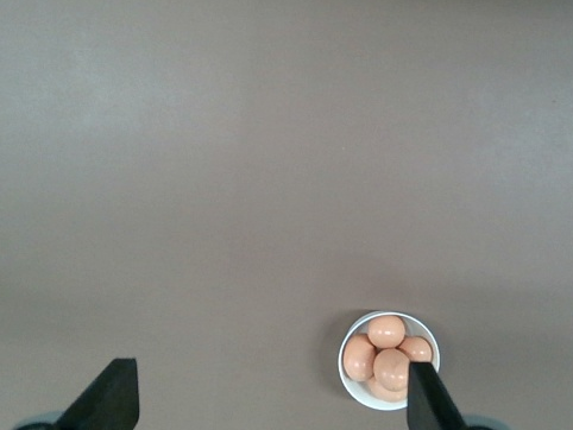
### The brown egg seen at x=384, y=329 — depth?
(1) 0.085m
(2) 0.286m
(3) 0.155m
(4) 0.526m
4

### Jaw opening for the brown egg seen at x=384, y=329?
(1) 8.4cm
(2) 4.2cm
2

